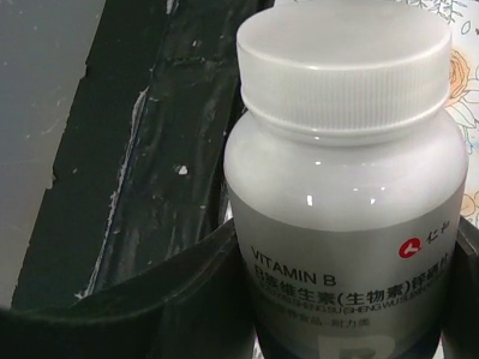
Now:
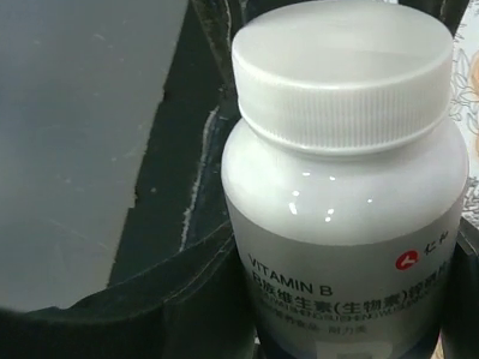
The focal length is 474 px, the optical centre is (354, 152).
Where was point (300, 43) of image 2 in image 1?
moved
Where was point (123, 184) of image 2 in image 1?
[38, 163]
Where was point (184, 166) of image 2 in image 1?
[109, 147]
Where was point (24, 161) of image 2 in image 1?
out of view
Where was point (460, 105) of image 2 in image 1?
hidden
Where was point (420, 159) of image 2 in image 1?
moved
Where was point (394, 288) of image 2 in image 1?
moved
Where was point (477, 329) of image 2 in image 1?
on the gripper
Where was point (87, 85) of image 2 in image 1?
out of view
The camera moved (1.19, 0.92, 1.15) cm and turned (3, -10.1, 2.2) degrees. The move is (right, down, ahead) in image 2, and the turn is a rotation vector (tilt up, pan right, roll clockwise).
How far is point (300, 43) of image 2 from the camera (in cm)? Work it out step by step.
In image 1: it moved, so can't triangulate
Estimated depth: about 8.0 cm
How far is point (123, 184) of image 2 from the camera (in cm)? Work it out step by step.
In image 1: (38, 163)
Lens distortion: small
Without the rotation = (38, 163) rotated by (-3, 10.1, -2.2) degrees = (147, 195)
Parallax in x = 147 - 123 = 24 px
Pixels from centre = 147 - 354 = -207 px
Depth = (focal length * move right - pixels from centre * move ahead) / parallax = (474 * 1.19 - (-207) * 1.15) / 24 = (564.06 - (-238.05)) / 24 = 802.11 / 24 = 33.4 cm
